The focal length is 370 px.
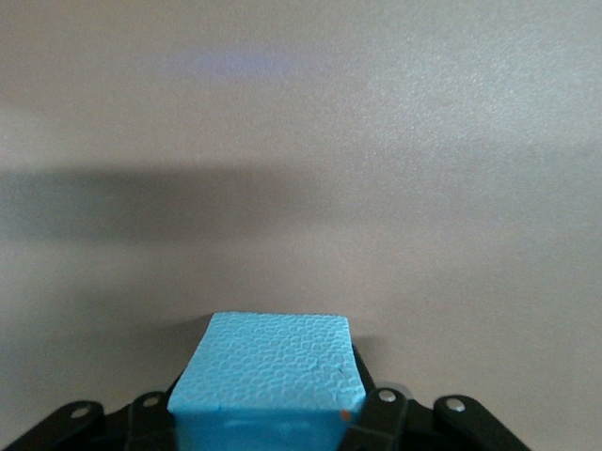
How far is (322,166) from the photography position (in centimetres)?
14.6

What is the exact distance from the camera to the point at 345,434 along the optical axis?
0.289 ft

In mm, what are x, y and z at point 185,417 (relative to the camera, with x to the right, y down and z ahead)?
(-34, 56, 105)

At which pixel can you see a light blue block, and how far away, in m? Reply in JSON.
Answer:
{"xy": [269, 380], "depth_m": 0.119}

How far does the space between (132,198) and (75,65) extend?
5.4cm

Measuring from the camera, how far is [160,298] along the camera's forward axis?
15.7 centimetres

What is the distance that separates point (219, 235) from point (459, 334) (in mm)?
113

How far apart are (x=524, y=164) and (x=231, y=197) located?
0.392ft

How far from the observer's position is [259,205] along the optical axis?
14.9cm

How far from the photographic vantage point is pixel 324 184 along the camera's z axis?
0.147 m

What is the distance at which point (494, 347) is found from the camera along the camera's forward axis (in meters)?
0.162

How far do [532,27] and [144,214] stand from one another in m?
0.168

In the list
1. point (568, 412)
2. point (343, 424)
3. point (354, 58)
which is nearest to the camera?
point (343, 424)

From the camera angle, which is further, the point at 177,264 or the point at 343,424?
the point at 177,264

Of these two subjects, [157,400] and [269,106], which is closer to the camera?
[157,400]

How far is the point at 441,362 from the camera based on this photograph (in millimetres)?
164

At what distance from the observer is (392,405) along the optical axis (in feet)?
0.354

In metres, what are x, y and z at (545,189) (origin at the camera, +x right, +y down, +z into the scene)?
(0.099, -0.015, 0.148)
